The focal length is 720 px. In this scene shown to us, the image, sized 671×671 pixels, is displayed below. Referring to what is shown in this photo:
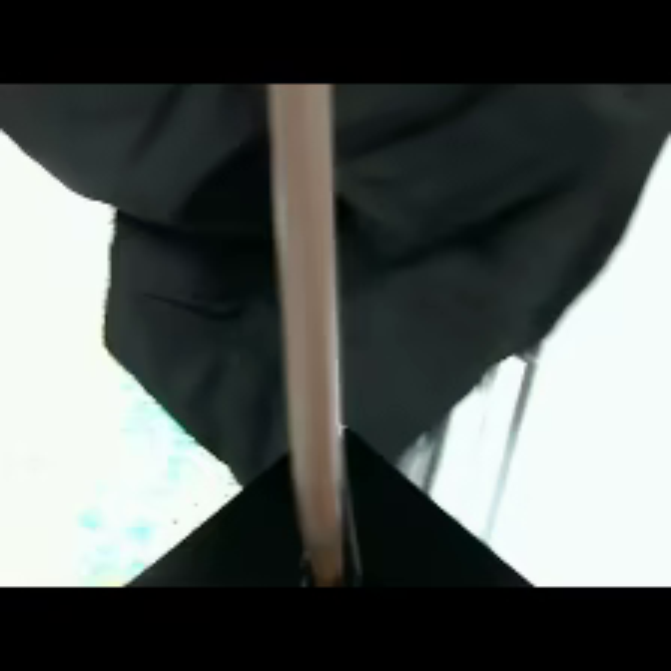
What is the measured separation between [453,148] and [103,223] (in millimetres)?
218

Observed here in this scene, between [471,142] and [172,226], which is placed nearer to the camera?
[471,142]

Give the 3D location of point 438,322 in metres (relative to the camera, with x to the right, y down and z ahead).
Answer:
(0.054, -0.011, 0.311)

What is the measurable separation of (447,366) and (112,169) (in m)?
0.198

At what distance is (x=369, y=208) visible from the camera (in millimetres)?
274

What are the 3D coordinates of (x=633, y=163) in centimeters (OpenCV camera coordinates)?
(12.9, -7.4, 28.9)

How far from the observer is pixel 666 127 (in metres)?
0.287

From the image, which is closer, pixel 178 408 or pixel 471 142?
pixel 471 142

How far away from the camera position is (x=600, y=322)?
410 mm

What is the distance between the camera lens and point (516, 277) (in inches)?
11.53

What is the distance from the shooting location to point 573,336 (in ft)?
1.340

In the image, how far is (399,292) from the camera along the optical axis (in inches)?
12.21

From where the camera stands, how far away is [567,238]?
291 mm

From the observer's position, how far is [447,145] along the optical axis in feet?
0.853

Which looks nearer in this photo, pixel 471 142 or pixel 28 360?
pixel 471 142

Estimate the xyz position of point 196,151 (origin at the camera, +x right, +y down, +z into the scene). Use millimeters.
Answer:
(-55, -92, 339)

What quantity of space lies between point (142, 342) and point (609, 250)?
241mm

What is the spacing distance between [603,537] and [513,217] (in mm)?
215

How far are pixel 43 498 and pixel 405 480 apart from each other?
31.1cm

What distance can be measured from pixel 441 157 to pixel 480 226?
0.119 ft

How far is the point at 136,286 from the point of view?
0.390 m
